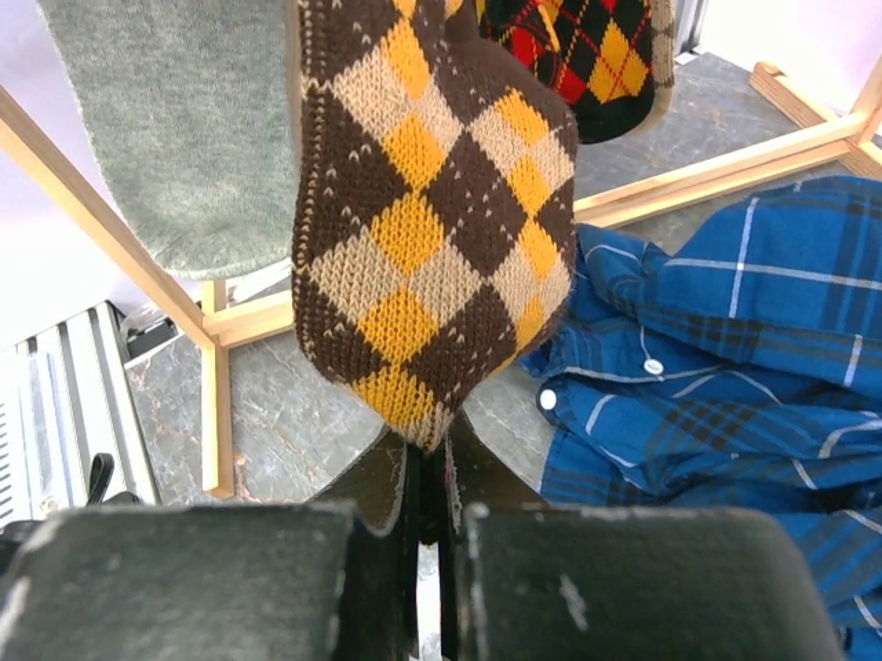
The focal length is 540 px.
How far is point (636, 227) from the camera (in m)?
0.477
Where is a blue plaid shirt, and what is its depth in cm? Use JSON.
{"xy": [731, 358], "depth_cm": 31.4}
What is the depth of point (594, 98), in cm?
32.8
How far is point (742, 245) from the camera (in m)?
0.304
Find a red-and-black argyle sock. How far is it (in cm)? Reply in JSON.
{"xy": [586, 62], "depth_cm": 31.2}
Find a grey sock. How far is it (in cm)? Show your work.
Pixel: (195, 124)
Edge pixels: (89, 143), (291, 126)
Size in the image = √((291 - 89)² + (143 - 126)²) = 203 px
True size ≈ 7.6 cm
Distance from the camera = focal length × true size / size in the image = 540 × 7.6 / 203 = 20.2 cm
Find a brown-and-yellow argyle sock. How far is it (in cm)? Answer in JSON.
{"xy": [429, 222], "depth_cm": 9.5}
